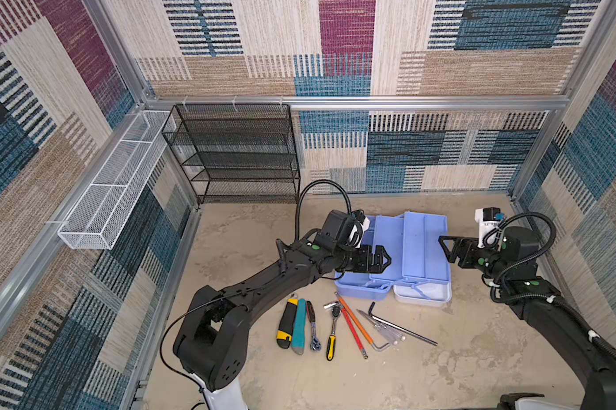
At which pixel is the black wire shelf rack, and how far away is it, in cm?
(231, 152), 112.4 cm
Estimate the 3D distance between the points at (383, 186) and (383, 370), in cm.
65.7
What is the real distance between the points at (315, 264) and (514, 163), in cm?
91.0
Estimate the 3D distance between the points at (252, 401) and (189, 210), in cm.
74.8
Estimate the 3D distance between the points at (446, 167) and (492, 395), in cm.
73.4
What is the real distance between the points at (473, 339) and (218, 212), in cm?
92.7
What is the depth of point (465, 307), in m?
0.954
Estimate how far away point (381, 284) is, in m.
0.911
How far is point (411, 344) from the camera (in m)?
0.885
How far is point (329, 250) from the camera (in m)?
0.693
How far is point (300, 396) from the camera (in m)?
0.809
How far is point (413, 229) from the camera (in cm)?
97.5
